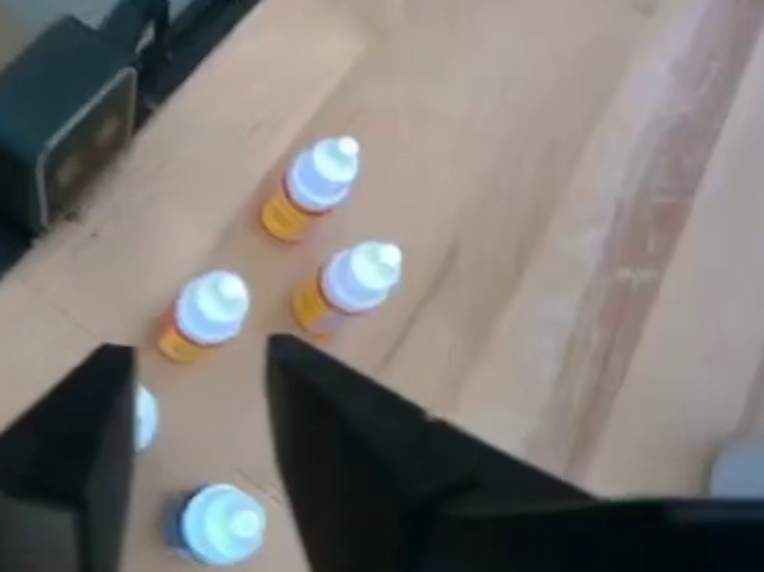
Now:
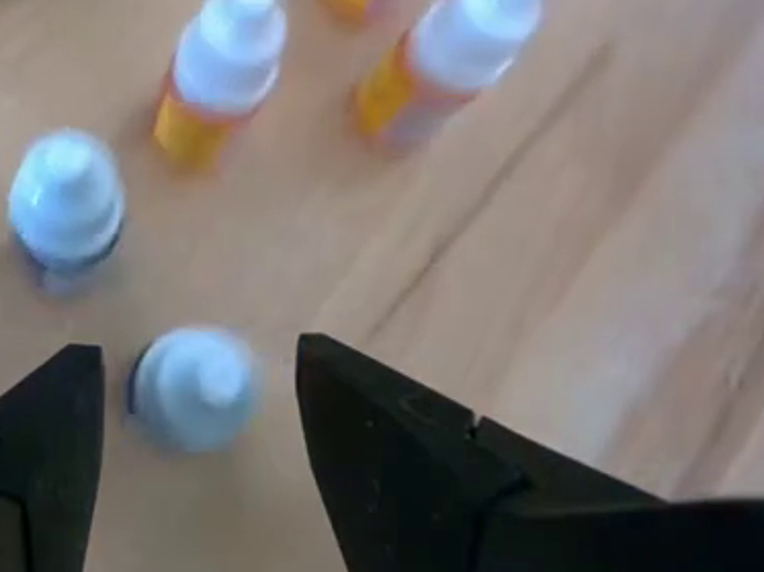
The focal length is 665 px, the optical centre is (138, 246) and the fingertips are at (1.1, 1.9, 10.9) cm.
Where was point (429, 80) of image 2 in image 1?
[338, 306]
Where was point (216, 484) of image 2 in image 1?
out of view
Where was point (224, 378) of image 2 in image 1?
[239, 519]
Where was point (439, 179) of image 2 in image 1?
[354, 353]
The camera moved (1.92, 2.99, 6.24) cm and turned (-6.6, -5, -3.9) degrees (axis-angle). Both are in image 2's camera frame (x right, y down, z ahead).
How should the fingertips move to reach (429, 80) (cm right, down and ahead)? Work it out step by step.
In image 1: (338, 306)
Lens distortion: small
Without the rotation = (338, 306) rotated by (6.6, 5, 3.9) degrees = (400, 246)
Parallax in y = 246 - 80 = 166 px
Pixels from centre = 246 - 246 = 0 px
Depth = (focal length * move down - pixels from centre * move ahead) / parallax = (665 * 2.99 - 0 * 6.24) / 166 = (1988.35 - 0) / 166 = 1988.35 / 166 = 12.0 cm
Right of the camera = (x - centre x) * depth / focal length = (429 - 138) * 12.0 / 665 = 5.3 cm
Down from the camera = (y - centre y) * depth / focal length = (80 - 246) * 12.0 / 665 = -3.0 cm
Offset = (right, down, depth) - fingertips = (5.3, -3.0, 12.0) - (1.1, 1.9, 10.9) = (4.2, -4.9, 1.1) cm
Between the fingers? no
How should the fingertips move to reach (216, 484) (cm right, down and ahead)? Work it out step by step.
In image 1: out of view, so can't triangulate
Depth by eye ≈ 12.4 cm
Right of the camera = (x - centre x) * depth / focal length = (216 - 138) * 12.4 / 665 = 1.5 cm
Down from the camera = (y - centre y) * depth / focal length = (484 - 246) * 12.4 / 665 = 4.4 cm
Offset = (right, down, depth) - fingertips = (1.5, 4.4, 12.4) - (1.1, 1.9, 10.9) = (0.4, 2.5, 1.5) cm
Between the fingers? no
